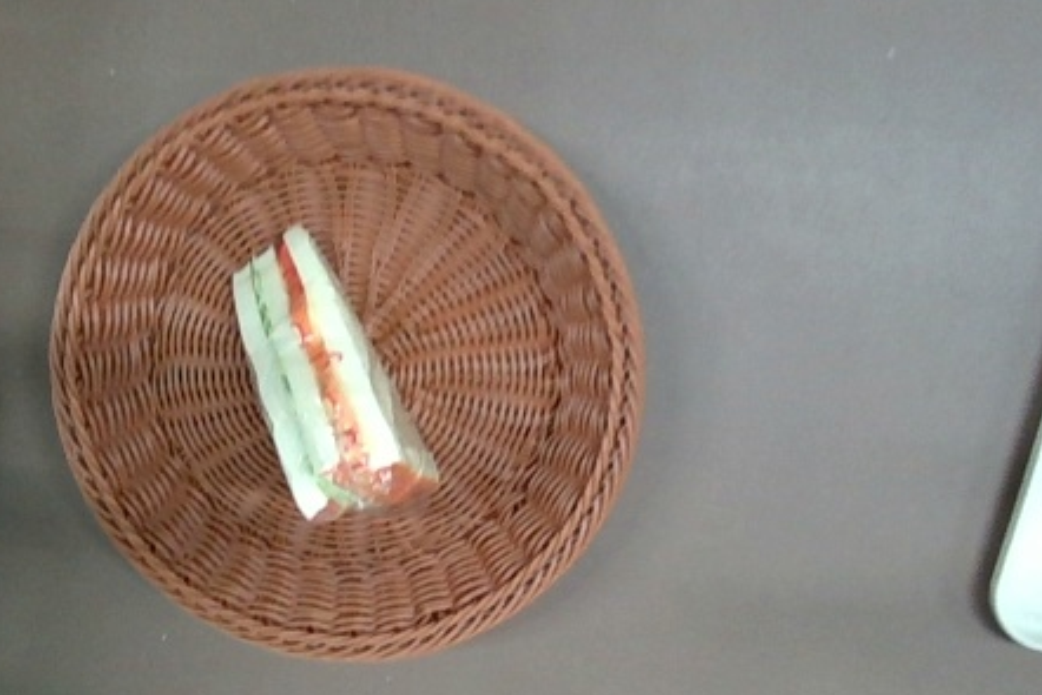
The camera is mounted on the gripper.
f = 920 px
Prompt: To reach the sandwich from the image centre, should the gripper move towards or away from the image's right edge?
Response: away from

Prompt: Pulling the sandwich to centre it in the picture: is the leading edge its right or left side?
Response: right

